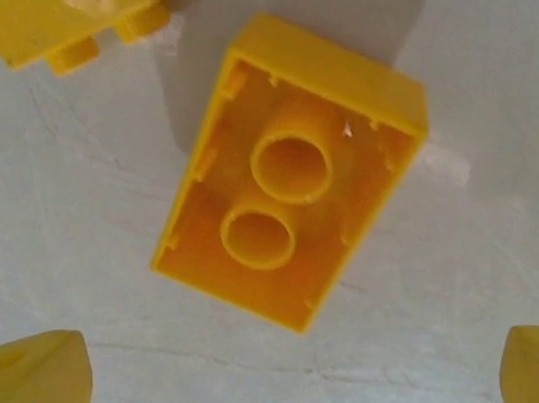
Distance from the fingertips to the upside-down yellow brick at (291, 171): 3 cm.
